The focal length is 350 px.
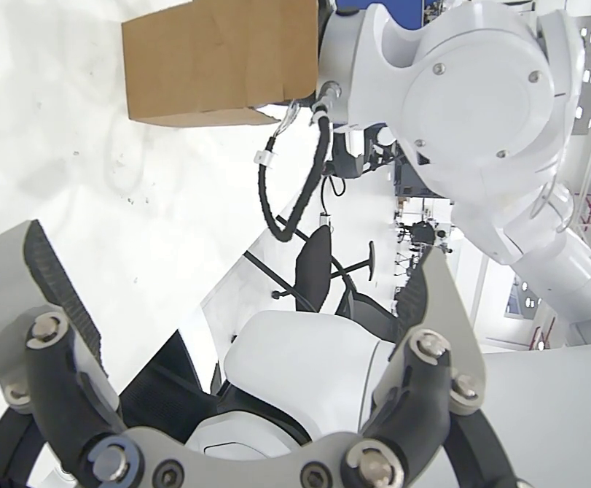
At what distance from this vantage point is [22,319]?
0.231 feet

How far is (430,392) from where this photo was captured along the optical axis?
0.263 feet

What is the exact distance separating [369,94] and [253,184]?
1.018 ft

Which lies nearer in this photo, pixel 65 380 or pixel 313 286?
pixel 65 380

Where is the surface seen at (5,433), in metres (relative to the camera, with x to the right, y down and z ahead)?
(-0.065, 0.043, 0.068)

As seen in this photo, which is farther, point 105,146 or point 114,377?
point 114,377

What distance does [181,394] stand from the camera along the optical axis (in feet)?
2.753

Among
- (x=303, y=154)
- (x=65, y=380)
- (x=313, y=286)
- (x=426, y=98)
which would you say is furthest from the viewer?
(x=313, y=286)

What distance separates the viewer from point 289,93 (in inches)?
8.62

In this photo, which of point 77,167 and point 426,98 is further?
point 77,167

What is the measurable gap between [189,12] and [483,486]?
0.290 m

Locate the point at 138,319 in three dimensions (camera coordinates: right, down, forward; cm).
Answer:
(-15.3, 7.4, 32.3)

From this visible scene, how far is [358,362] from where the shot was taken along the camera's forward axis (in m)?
0.487

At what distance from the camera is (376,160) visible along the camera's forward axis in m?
3.658

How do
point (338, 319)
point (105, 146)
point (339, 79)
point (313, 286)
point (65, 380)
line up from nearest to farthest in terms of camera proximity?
point (65, 380) < point (339, 79) < point (105, 146) < point (338, 319) < point (313, 286)

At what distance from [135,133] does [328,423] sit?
384 mm

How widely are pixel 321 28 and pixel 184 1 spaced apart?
204 millimetres

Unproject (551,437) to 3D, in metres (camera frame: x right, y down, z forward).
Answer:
(0.256, 0.193, 0.375)

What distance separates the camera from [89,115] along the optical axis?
249 mm

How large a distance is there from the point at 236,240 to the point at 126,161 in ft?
0.716

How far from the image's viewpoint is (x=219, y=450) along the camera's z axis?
0.470m

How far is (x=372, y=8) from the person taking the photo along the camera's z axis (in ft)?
0.714

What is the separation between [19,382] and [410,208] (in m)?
6.648
